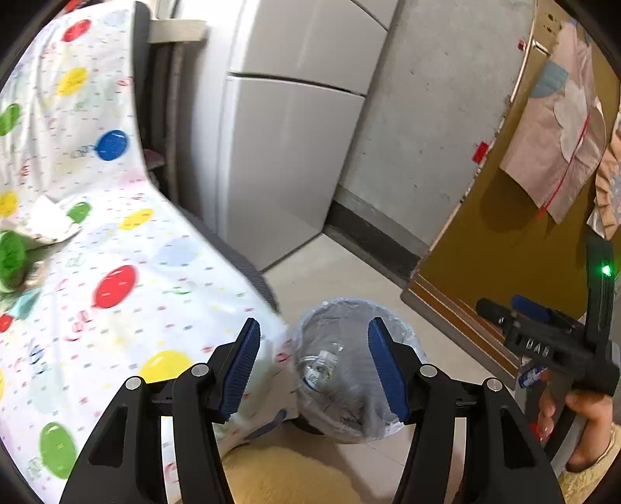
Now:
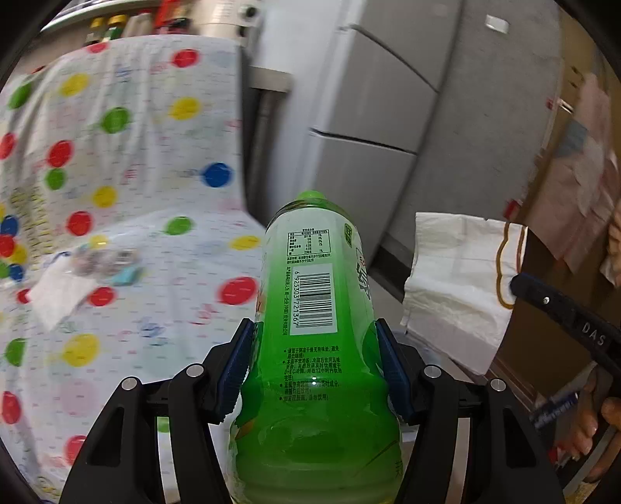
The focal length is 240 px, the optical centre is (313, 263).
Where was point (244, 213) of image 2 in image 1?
[146, 183]
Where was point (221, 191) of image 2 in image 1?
[118, 162]
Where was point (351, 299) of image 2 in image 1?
moved
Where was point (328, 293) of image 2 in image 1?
out of view
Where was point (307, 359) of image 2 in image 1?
moved
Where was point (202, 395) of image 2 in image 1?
on the gripper
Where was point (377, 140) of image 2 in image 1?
[315, 79]
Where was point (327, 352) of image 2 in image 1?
moved
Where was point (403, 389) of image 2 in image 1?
on the gripper
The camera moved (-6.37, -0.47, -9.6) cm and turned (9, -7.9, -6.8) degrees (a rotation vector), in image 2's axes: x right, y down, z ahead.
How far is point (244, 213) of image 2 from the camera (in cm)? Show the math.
Same point in image 1: (146, 183)
Lens distortion: too large to triangulate
Estimated depth: about 41.6 cm
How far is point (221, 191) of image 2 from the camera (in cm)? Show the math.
Same point in image 1: (118, 162)
Lens distortion: too large to triangulate
Estimated depth: about 38.9 cm
